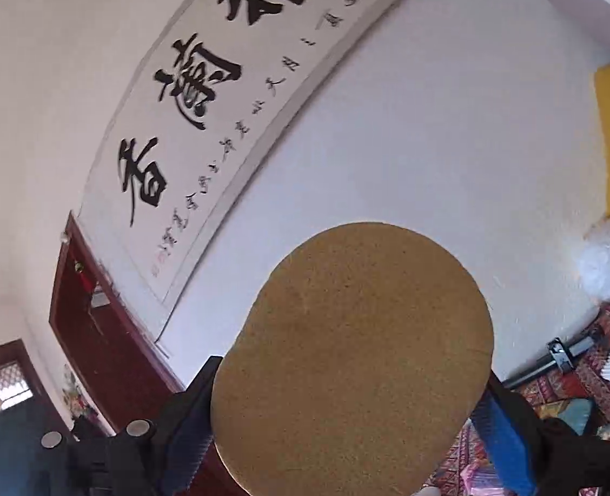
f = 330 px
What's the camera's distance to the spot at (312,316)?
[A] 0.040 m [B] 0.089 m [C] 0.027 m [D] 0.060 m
B
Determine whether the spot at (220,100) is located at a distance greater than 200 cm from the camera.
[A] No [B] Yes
A
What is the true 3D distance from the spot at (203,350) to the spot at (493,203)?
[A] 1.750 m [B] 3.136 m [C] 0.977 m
C
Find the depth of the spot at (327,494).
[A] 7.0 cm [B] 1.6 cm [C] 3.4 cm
A
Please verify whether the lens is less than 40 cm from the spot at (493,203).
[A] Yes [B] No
B
